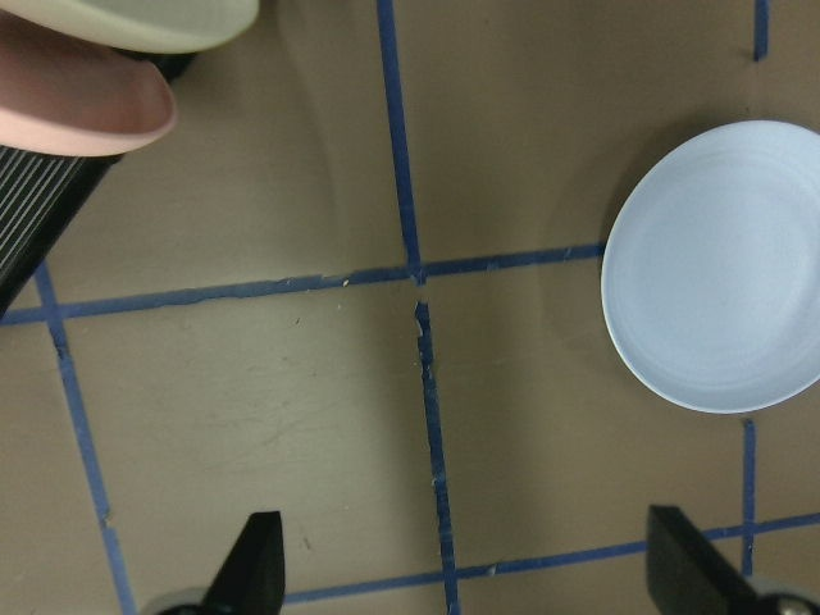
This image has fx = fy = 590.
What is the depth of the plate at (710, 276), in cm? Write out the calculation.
Real size ≈ 19.5 cm
Edge pixels: (710, 131), (710, 411)
Size in the image = 411 - 131 = 280 px
Depth = focal length * real size / size in the image = 590 * 19.5 / 280 = 41.1 cm
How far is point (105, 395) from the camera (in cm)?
40.6
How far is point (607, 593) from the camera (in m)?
0.477
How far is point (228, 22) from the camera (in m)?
0.292
